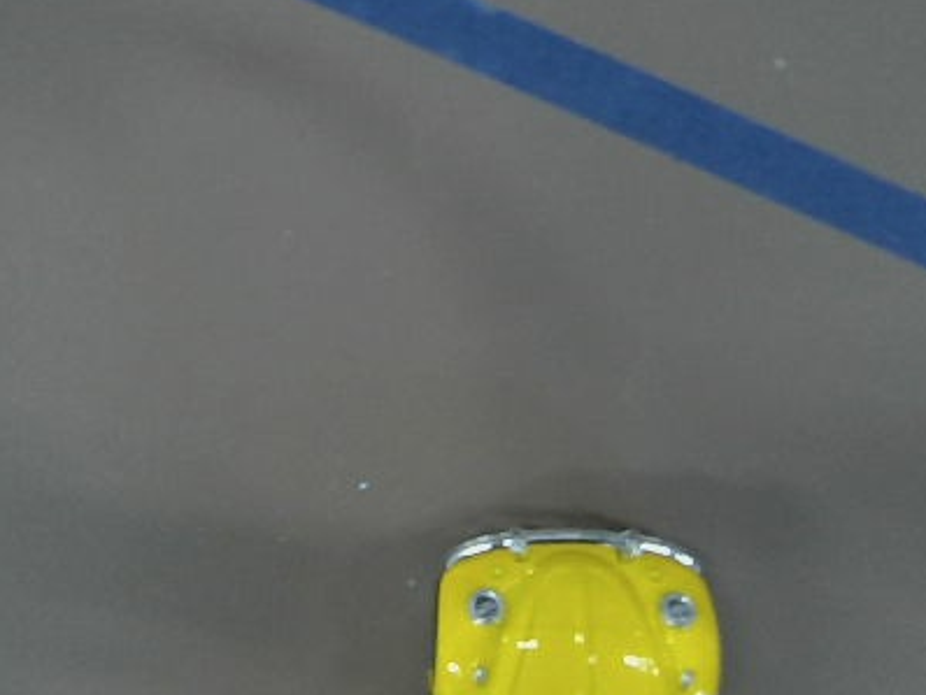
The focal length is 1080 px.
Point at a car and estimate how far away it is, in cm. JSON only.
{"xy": [575, 672], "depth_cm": 17.4}
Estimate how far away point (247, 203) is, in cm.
17.3
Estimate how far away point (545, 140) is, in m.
0.167
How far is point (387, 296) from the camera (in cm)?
17.8
